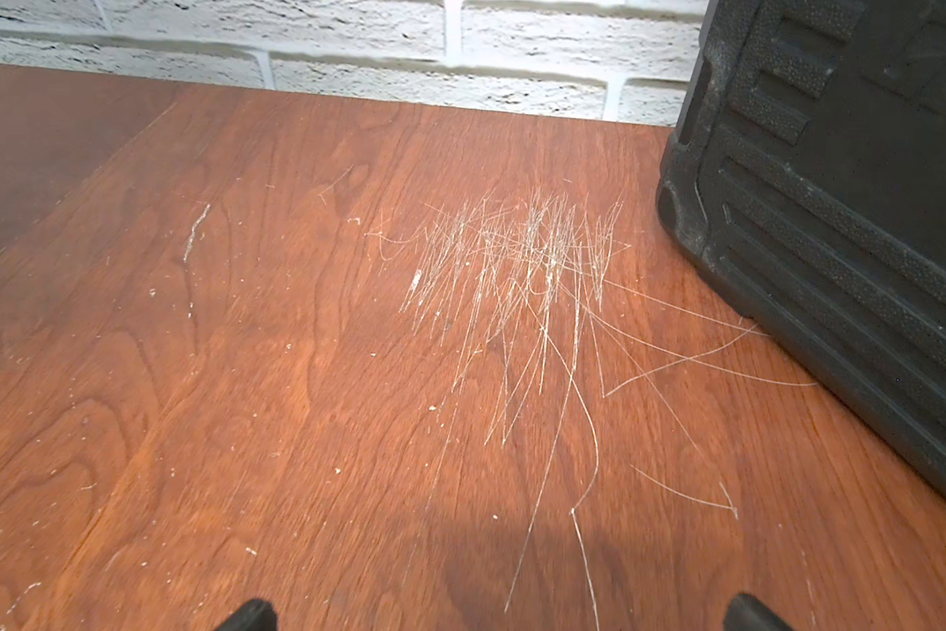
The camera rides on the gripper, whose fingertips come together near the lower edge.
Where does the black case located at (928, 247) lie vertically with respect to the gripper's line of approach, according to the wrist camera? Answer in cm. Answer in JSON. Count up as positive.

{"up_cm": 5.2}

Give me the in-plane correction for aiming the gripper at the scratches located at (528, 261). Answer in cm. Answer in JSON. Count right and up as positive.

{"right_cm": 1.2, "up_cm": 2.2}

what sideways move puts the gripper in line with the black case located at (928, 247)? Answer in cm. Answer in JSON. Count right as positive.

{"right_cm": 14.5}

